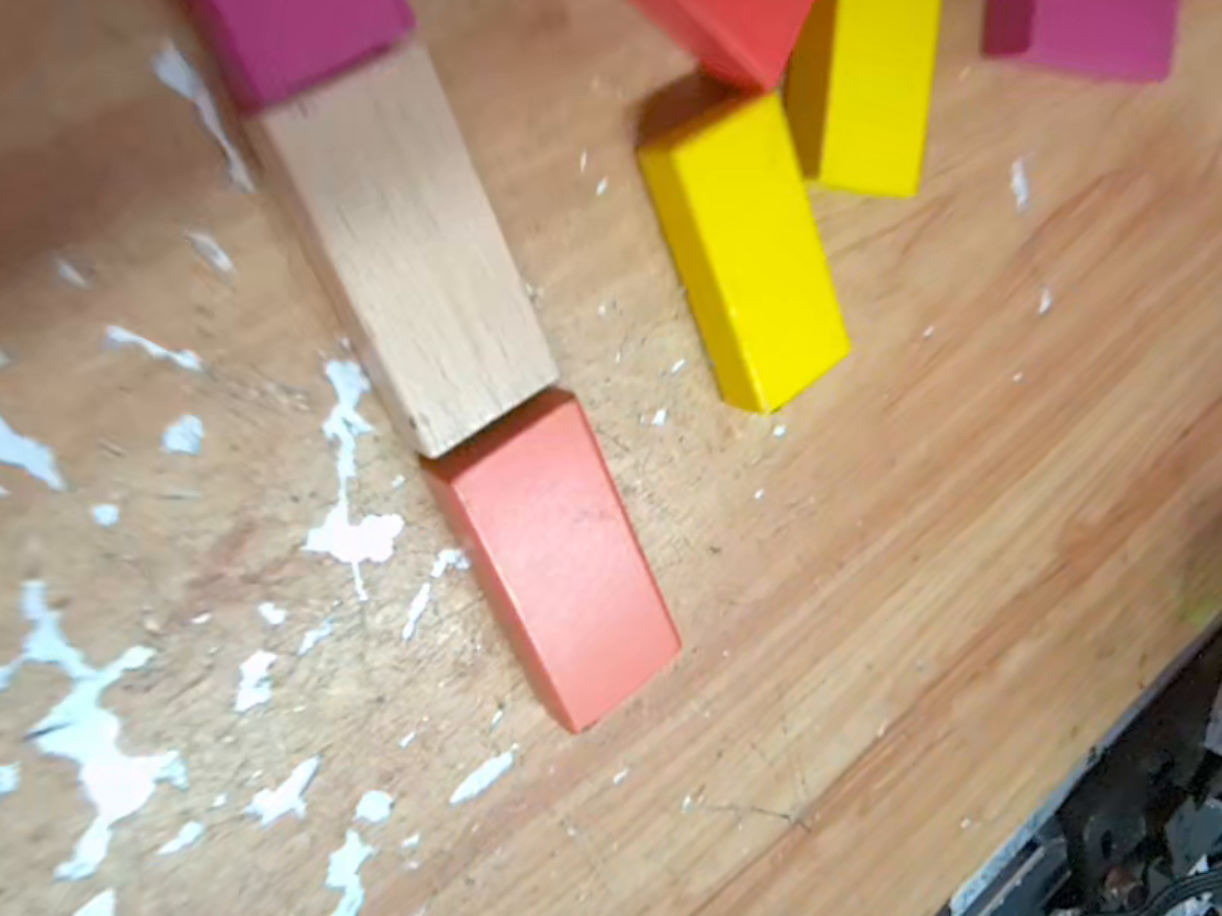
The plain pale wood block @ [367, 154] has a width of 31 millimeters.
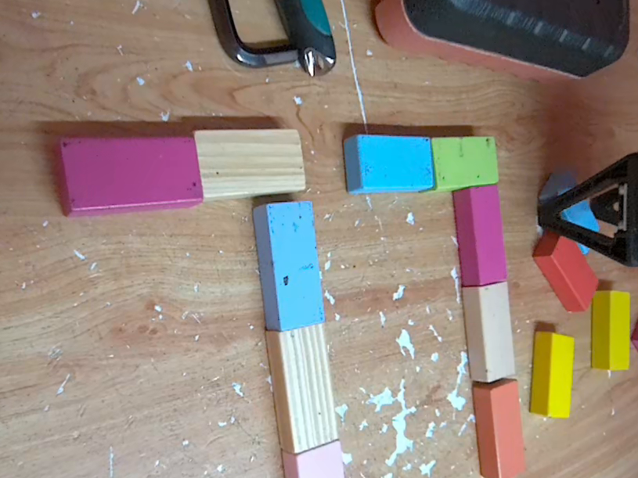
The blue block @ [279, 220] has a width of 32 millimeters.
